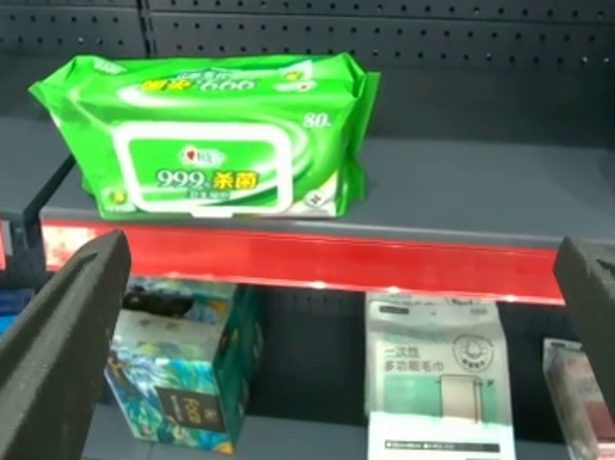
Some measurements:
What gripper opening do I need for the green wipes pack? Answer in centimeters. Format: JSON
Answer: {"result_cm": 10.5}
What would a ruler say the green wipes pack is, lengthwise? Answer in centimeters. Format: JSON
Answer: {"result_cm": 19.5}
